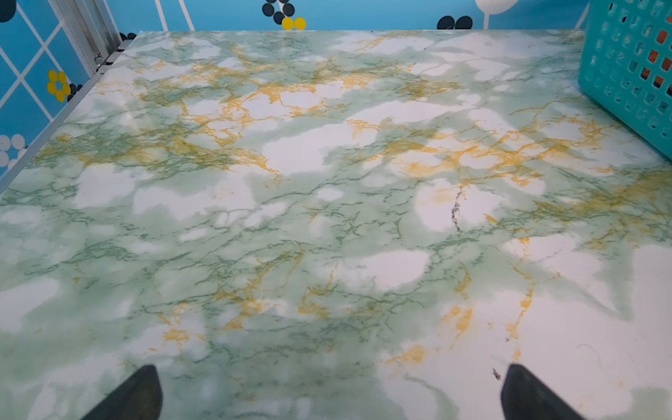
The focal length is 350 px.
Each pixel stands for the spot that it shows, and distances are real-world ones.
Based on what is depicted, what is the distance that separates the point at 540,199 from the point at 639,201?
0.217 ft

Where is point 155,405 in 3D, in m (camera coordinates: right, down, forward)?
(-0.050, 0.050, 0.098)

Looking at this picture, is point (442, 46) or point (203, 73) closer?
point (203, 73)

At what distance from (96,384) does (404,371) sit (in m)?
0.152

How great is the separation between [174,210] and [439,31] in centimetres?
34.0

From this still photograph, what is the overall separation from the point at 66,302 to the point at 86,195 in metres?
0.081

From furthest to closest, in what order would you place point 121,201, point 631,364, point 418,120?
point 418,120 > point 121,201 > point 631,364

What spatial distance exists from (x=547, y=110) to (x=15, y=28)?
0.498 m

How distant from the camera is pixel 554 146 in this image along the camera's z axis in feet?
0.909

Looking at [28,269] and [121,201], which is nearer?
[28,269]

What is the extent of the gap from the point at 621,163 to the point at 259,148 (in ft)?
0.899

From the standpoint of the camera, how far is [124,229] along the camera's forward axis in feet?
0.749

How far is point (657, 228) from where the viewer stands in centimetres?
22.9

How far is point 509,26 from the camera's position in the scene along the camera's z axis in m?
0.423

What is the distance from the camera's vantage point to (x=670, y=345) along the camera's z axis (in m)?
0.185

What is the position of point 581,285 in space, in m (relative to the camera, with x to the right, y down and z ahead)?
(0.138, 0.039, 0.205)

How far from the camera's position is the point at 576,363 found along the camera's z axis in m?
0.180

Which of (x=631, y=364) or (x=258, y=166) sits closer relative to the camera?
(x=631, y=364)

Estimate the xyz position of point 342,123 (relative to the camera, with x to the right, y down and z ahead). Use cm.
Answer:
(0.6, -7.0, 29.4)

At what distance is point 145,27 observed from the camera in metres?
0.408

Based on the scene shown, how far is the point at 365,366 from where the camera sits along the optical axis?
0.585 feet

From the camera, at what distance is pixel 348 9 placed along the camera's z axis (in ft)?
1.317

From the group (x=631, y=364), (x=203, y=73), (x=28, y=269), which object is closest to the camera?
(x=631, y=364)
